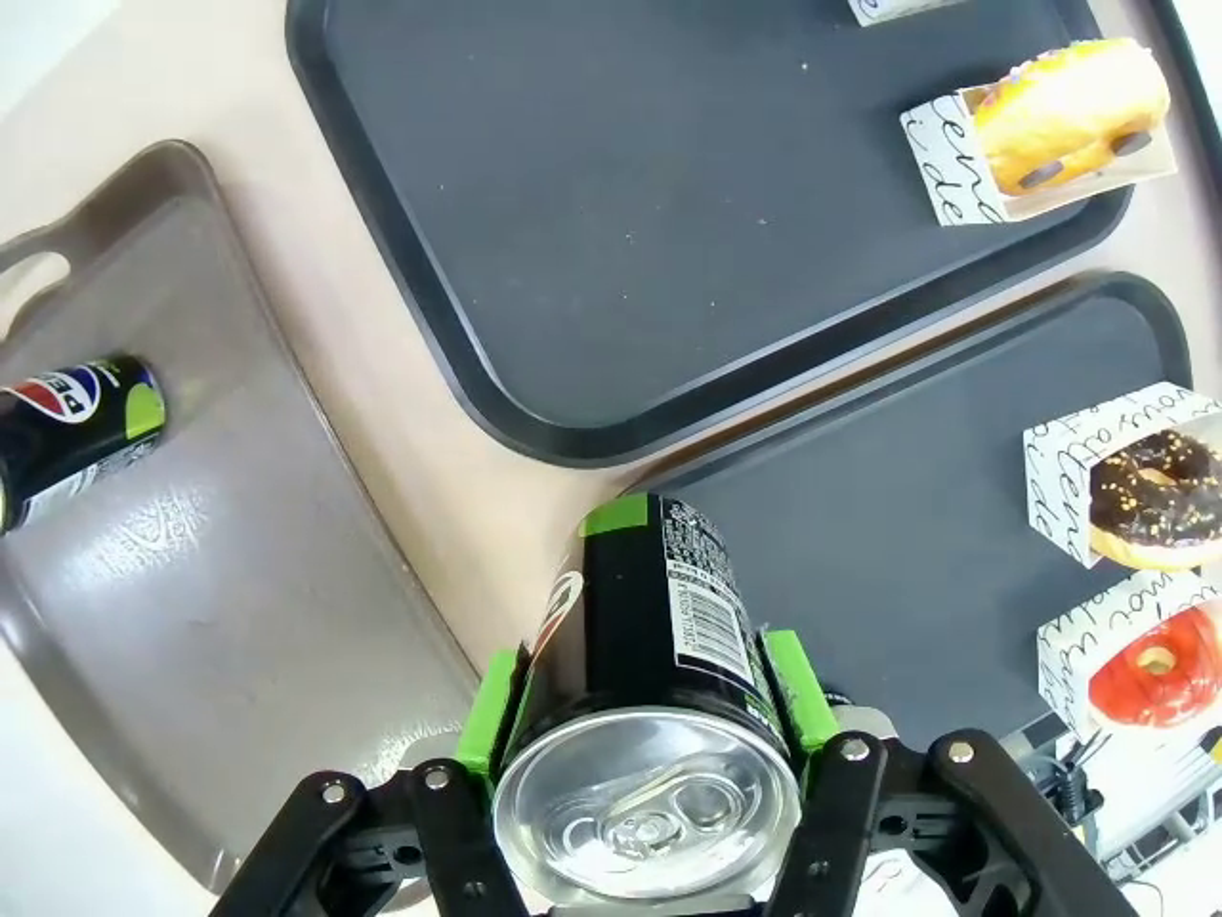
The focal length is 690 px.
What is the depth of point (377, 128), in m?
0.236
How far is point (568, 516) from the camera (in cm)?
29.9
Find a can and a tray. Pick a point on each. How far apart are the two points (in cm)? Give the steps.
Can: at (646, 782), depth ~ 10.2 cm
Tray: at (646, 211), depth ~ 25.5 cm
Offset in the image plane ~ 15.6 cm
Depth offset = 25.5 - 10.2 = 15.3 cm
Distance = sqrt(offset in the image plane**2 + depth offset**2) = sqrt(15.6**2 + 15.3**2) = 21.9 cm
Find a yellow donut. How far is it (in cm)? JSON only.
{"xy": [1083, 106], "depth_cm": 16.4}
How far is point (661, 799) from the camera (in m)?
0.103
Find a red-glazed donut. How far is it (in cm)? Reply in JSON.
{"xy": [1165, 677], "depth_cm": 27.1}
